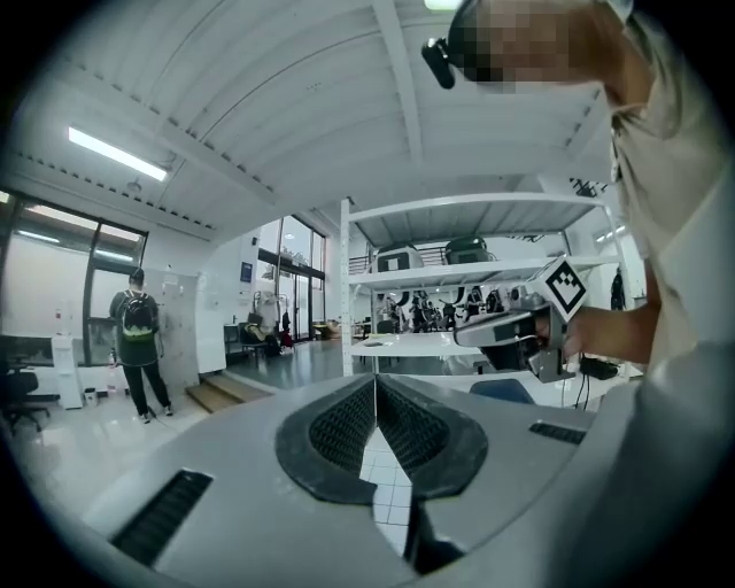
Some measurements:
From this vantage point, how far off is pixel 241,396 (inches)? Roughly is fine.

68in

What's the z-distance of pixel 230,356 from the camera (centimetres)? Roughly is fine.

280cm

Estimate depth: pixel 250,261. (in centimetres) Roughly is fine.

366cm

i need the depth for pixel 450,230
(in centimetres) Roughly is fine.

133cm

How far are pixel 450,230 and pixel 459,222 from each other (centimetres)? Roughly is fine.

13cm

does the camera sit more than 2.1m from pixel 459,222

no

